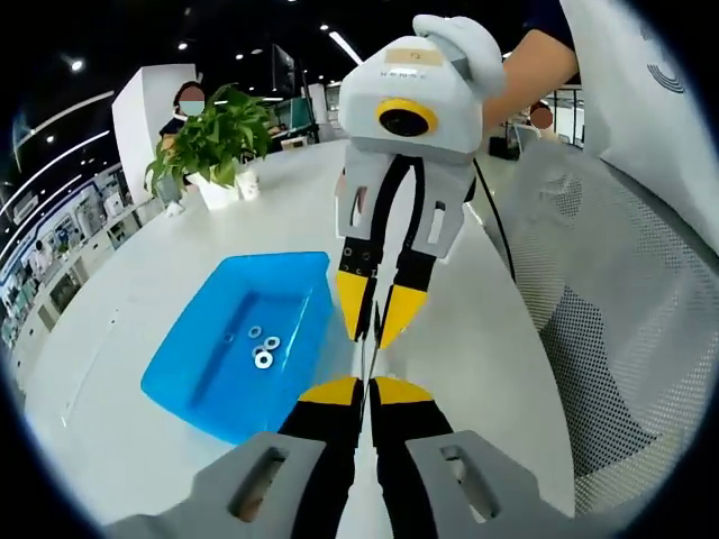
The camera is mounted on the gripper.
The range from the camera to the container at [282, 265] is 21.8 centimetres.
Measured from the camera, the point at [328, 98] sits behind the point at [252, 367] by 423.5 centimetres.
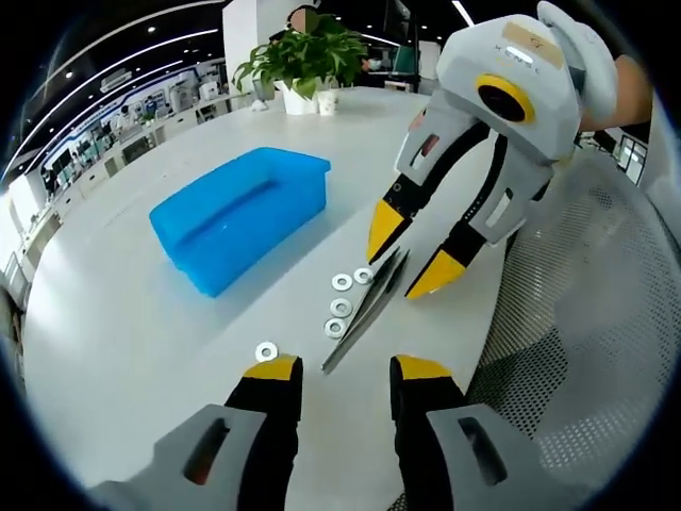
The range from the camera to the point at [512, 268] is 18.5 centimetres.
